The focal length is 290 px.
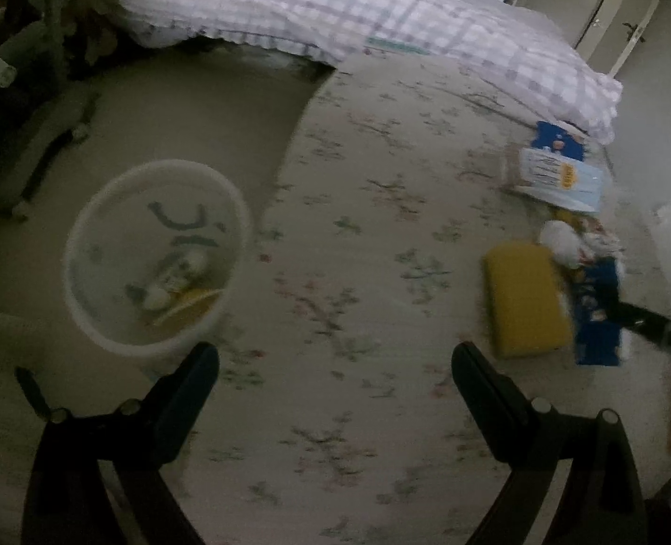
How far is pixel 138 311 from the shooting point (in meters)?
0.30

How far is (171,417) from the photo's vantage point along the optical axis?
66 mm

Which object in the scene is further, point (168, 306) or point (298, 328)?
point (168, 306)

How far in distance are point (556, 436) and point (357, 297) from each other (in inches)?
6.09

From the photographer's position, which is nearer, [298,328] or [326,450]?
[326,450]

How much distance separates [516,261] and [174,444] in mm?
236

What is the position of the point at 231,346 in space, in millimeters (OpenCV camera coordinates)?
(-67, 48, 176)

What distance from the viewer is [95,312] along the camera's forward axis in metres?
0.19

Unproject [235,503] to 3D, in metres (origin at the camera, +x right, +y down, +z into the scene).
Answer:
(-0.063, 0.147, 0.132)

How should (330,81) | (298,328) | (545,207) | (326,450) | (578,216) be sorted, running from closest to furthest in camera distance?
(326,450), (298,328), (578,216), (545,207), (330,81)

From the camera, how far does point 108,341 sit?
0.17 metres

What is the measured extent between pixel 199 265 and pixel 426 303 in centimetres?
28.8

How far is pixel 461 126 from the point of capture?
30.0cm

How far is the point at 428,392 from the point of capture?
17.6cm

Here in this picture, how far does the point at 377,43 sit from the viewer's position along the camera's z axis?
36.6 cm

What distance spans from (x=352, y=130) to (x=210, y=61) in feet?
3.17

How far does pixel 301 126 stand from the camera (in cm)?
26.9
